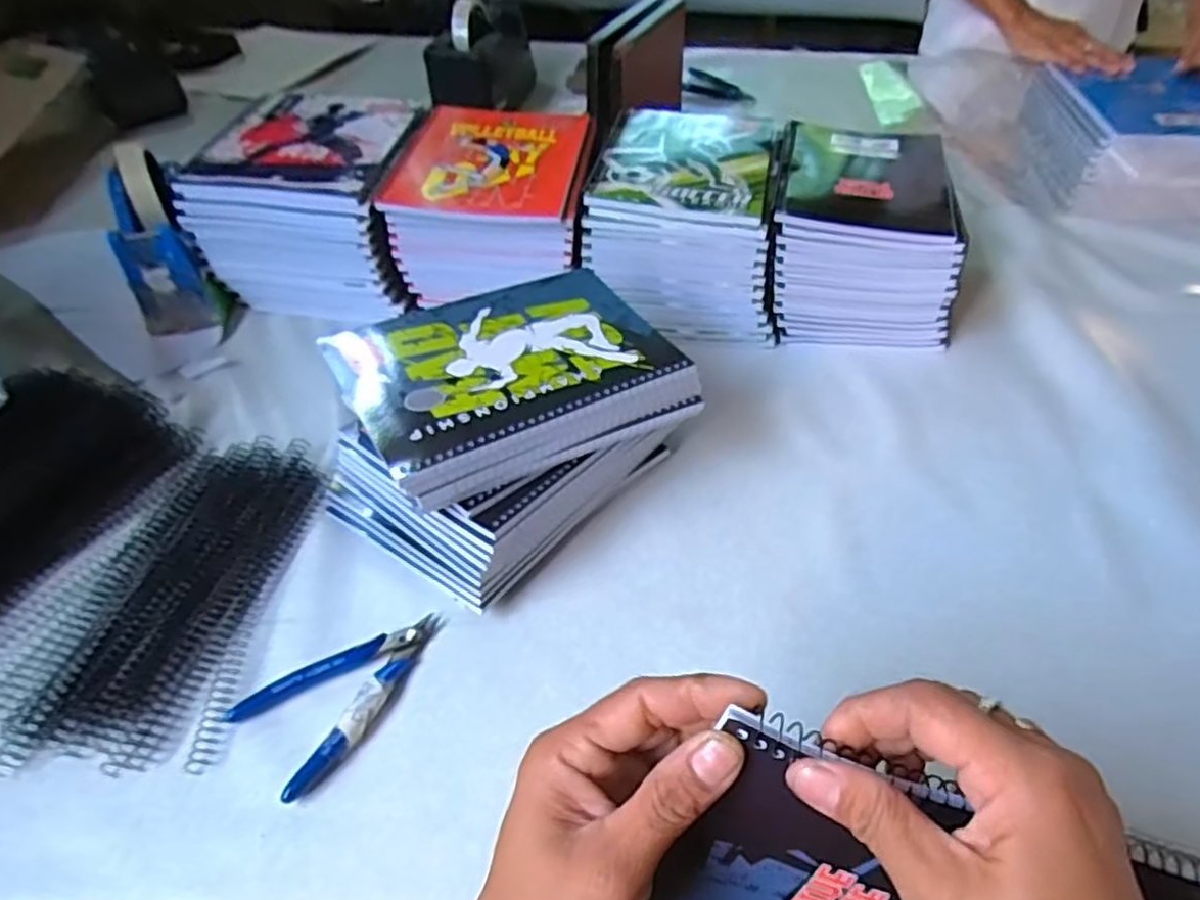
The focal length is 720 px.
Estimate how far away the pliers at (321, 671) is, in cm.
42.1
